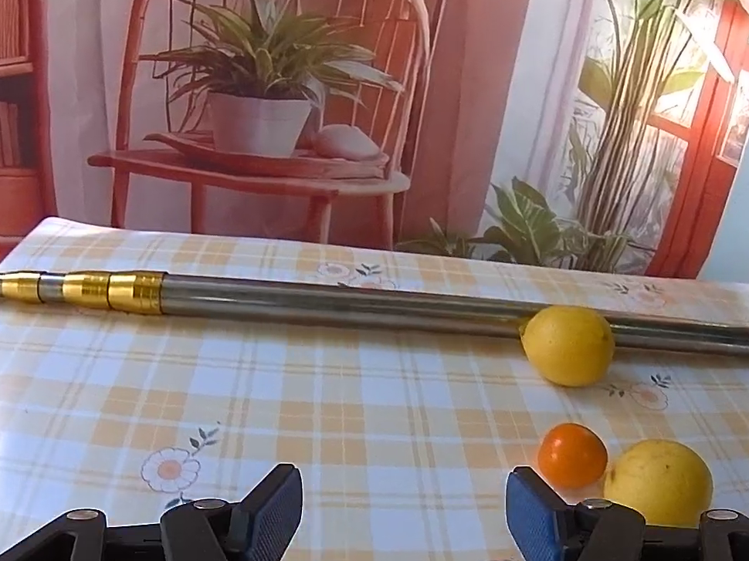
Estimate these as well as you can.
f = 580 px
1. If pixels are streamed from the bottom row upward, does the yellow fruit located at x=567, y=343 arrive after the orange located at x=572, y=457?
yes
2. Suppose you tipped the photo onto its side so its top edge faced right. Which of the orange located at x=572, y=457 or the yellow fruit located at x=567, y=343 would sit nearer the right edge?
the yellow fruit
